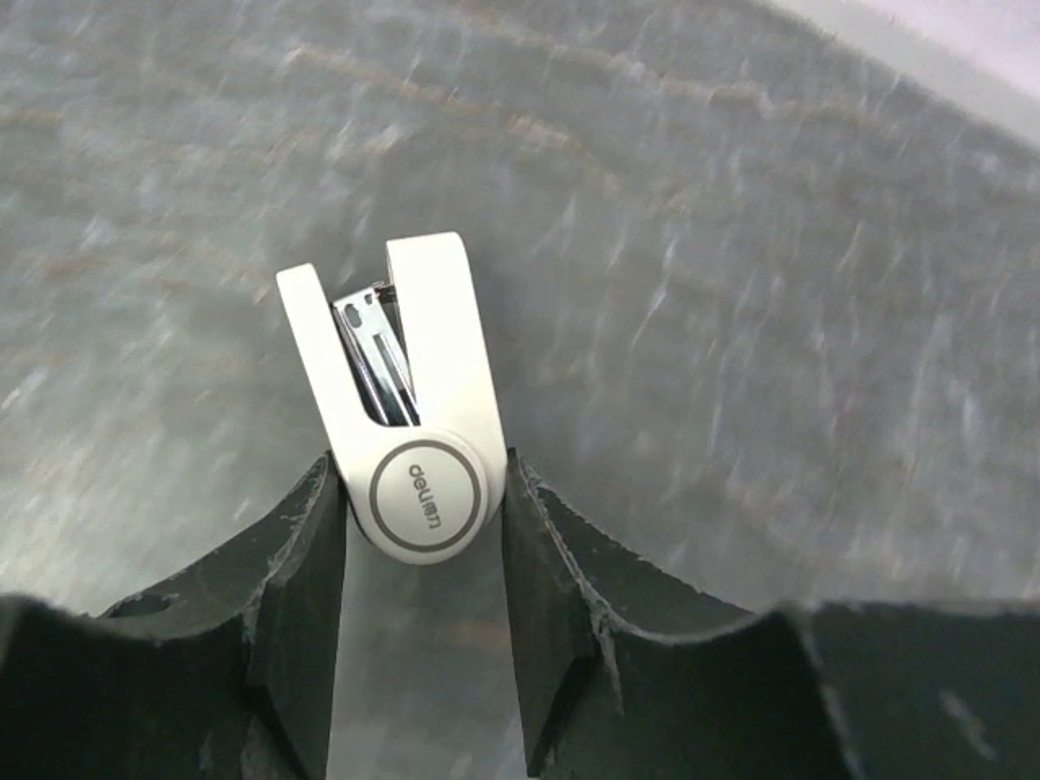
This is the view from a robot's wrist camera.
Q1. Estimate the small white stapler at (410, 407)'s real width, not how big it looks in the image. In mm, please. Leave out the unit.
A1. 33

